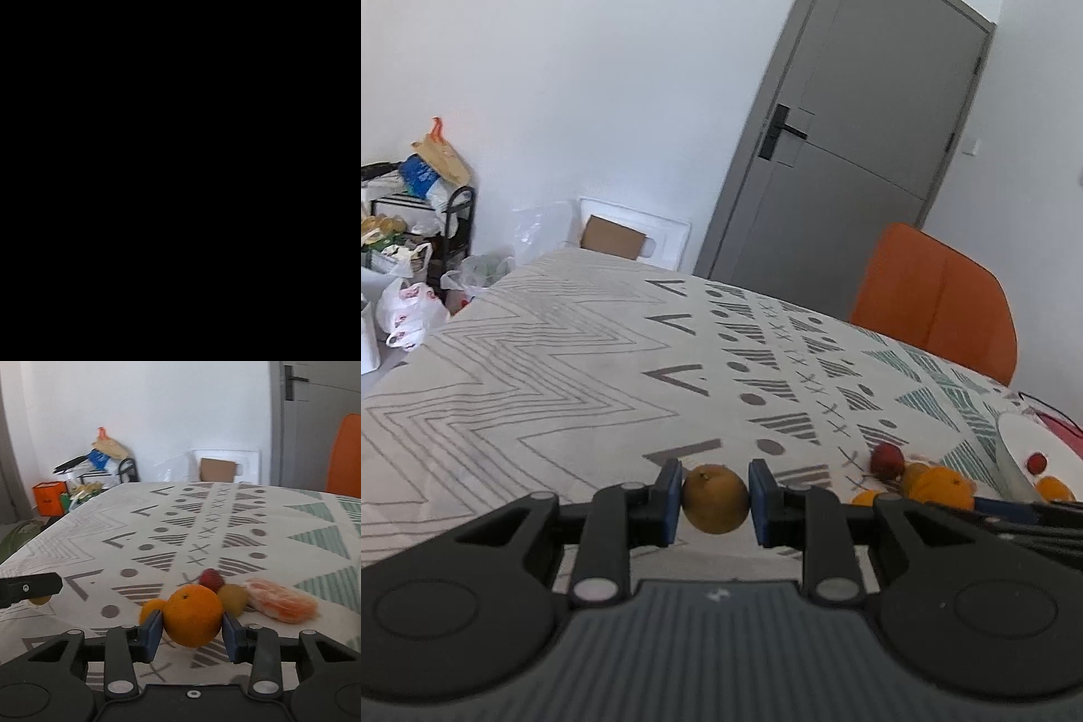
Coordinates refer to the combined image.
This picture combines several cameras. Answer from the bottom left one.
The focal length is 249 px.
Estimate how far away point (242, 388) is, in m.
1.23
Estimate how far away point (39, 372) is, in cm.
141.7
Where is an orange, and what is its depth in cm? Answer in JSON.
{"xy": [192, 615], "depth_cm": 12.2}
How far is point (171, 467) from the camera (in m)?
1.51
